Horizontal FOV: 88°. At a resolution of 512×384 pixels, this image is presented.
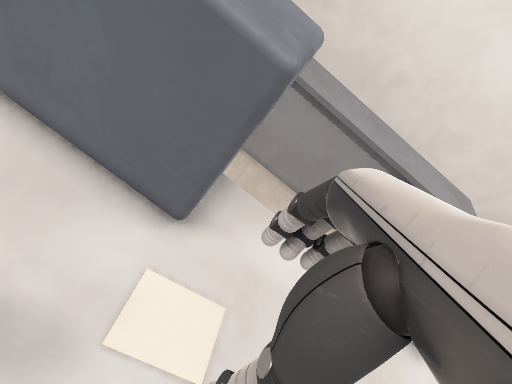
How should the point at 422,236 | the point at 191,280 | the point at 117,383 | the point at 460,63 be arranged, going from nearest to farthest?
the point at 422,236, the point at 117,383, the point at 191,280, the point at 460,63

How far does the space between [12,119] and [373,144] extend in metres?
1.745

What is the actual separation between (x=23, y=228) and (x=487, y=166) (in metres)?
3.457

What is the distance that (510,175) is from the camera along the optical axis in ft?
8.550

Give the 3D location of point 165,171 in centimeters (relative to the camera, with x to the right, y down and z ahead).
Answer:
(-12.0, -2.7, 35.4)

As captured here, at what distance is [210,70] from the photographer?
0.819ft

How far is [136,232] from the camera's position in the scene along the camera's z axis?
378 mm

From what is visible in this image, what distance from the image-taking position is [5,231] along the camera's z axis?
0.300 meters

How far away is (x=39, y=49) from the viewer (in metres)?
0.304

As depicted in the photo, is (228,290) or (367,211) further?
(228,290)

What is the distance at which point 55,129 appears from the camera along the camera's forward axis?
38.0cm

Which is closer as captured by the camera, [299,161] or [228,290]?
[228,290]

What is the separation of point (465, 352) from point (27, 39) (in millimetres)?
441

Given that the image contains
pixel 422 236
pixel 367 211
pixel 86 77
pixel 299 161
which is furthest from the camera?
pixel 299 161

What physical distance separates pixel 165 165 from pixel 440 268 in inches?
12.78

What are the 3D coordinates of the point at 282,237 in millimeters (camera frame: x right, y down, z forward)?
(26, 44, 259)

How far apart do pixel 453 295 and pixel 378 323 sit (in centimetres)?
2.7

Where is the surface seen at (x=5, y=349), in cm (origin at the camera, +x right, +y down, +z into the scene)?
(-23.6, 14.9, 25.2)

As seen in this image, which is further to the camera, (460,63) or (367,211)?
(460,63)

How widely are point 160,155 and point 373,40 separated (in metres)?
2.638

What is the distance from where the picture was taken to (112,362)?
0.288 meters

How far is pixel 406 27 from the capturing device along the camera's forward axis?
2.211 metres

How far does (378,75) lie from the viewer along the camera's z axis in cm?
248.2
